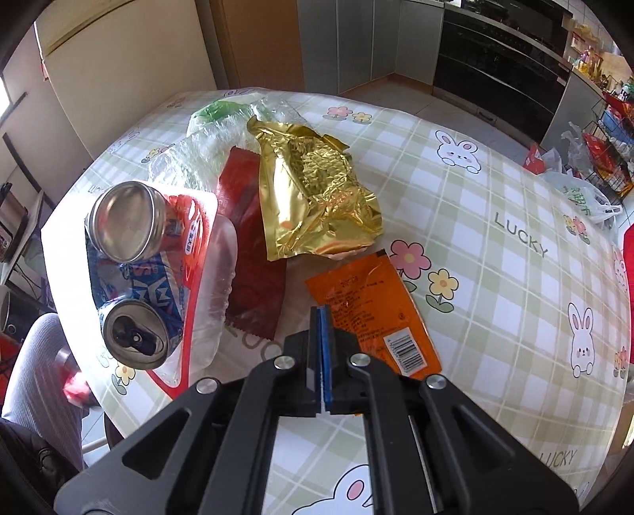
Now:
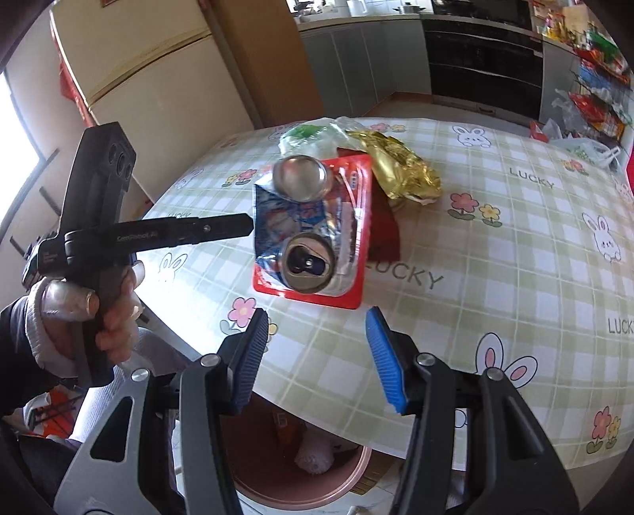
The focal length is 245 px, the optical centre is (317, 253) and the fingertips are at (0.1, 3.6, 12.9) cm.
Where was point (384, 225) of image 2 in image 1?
[258, 287]
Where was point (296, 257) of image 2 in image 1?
[122, 328]
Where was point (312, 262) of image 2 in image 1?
[140, 338]
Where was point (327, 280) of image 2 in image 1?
[161, 360]
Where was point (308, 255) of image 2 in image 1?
[135, 329]
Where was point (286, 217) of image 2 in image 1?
[116, 270]
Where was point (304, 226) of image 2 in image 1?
[137, 285]
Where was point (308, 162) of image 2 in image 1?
[135, 201]
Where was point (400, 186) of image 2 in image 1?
[295, 236]
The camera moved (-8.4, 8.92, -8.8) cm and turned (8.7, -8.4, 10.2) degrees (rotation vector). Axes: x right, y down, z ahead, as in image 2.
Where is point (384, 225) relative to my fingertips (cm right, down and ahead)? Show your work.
In image 1: (258, 287)
Lens distortion: small
With the camera's turn undone = (258, 287) rotated by (-8.7, 8.4, -10.2) degrees = (304, 332)
Shift in y = 332 − 225 = 107 px
Pixels from centre = 332 − 253 = 79 px
Depth = (focal length × move down − pixels from centre × move ahead) / shift = (245 × 8.92 − 79 × (-8.8)) / 107 = (2185.4 − (-695.2)) / 107 = 2880.6 / 107 = 26.9 cm
Right of the camera ≈ 7.6 cm
Down from the camera ≈ -3.3 cm
From the fingertips = (right, down, depth) − fingertips = (7.6, -3.3, 26.9) − (0.1, 3.6, 12.9) = (7.5, -6.9, 14.0) cm
Is that point where the fingertips would close? no
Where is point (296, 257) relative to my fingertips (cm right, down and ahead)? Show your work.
In image 1: (122, 328)
Lens distortion: too large to triangulate
Estimated depth ≈ 21.5 cm
Right of the camera = (x − centre x) × depth / focal length = (296 − 317) × 21.5 / 245 = -1.8 cm
Down from the camera = (y − centre y) × depth / focal length = (257 − 253) × 21.5 / 245 = 0.4 cm
From the fingertips = (right, down, depth) − fingertips = (-1.8, 0.4, 21.5) − (0.1, 3.6, 12.9) = (-1.9, -3.2, 8.6) cm
Is that point where the fingertips would close? no
